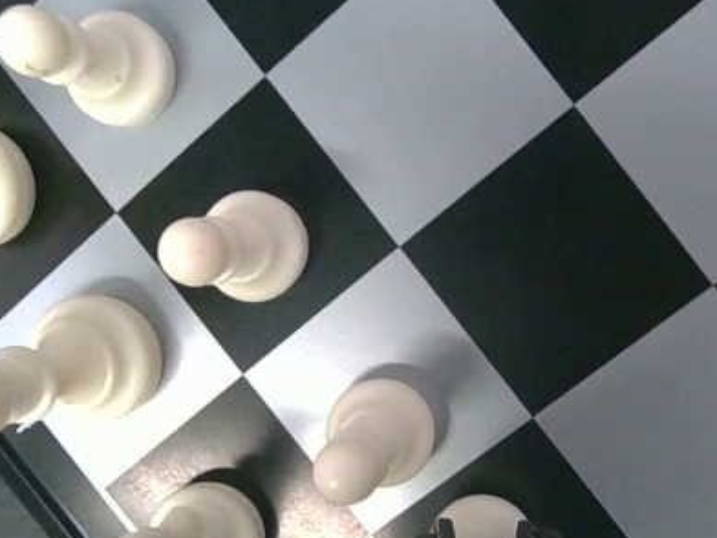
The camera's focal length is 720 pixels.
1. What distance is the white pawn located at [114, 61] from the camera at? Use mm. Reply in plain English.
The estimated depth of the white pawn located at [114, 61] from the camera is 95 millimetres.
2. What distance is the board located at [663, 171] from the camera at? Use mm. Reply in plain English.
The estimated depth of the board located at [663, 171] from the camera is 98 millimetres.
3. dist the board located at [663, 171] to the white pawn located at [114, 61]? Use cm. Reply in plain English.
The real-world distance between the board located at [663, 171] and the white pawn located at [114, 61] is approximately 7.6 centimetres.
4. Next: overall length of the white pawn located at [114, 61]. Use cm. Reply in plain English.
Along its longest axis, the white pawn located at [114, 61] measures 2.3 centimetres.
